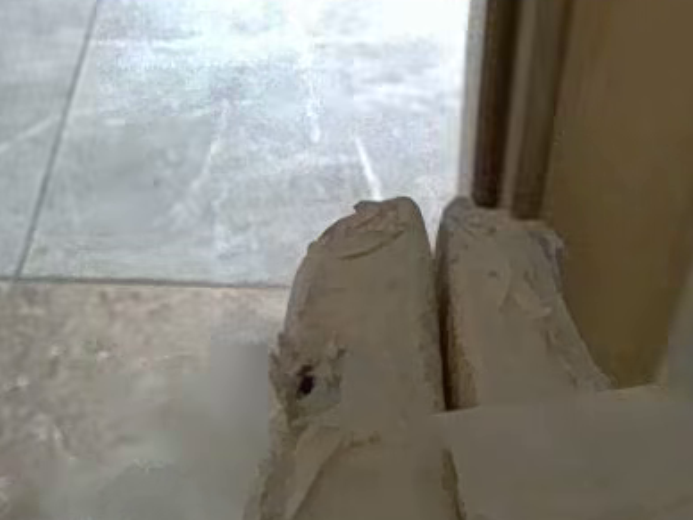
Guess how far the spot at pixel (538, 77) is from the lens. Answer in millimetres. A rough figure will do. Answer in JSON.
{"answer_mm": 482}
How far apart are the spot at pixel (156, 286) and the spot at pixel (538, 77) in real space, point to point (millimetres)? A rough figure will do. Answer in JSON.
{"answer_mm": 560}
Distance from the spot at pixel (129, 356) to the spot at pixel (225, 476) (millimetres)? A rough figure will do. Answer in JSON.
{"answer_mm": 137}
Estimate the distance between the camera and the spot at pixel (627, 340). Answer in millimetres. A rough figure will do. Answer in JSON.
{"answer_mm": 575}
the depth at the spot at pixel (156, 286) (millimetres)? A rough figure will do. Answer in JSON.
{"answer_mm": 978}
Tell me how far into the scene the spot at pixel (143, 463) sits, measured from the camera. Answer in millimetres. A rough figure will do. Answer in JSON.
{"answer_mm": 873}
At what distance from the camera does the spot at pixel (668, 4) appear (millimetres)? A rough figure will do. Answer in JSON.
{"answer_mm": 418}
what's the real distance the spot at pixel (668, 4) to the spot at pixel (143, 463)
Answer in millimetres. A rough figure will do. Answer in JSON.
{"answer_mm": 583}
